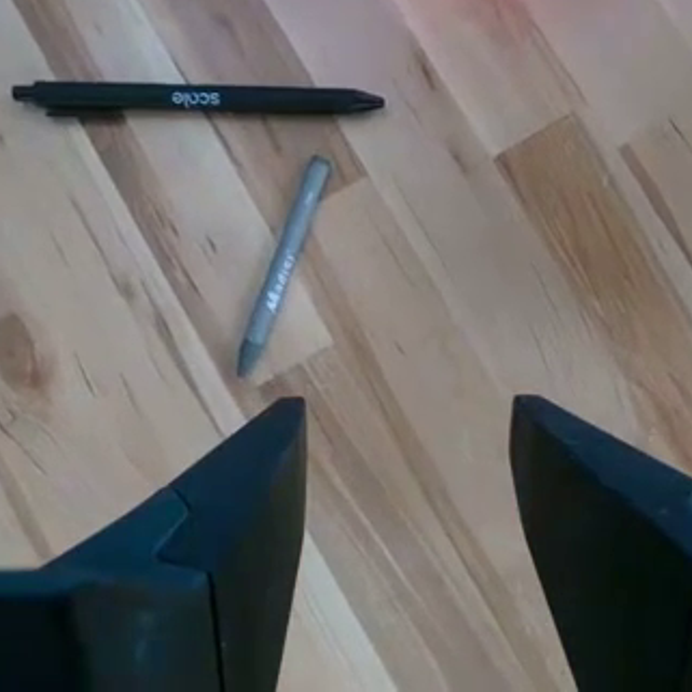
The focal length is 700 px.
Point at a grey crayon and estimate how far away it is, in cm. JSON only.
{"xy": [317, 171], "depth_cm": 27.0}
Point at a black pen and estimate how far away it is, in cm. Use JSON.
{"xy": [72, 100], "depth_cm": 27.2}
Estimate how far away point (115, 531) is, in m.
0.066
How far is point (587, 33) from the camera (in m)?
0.276
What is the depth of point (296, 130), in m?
0.276
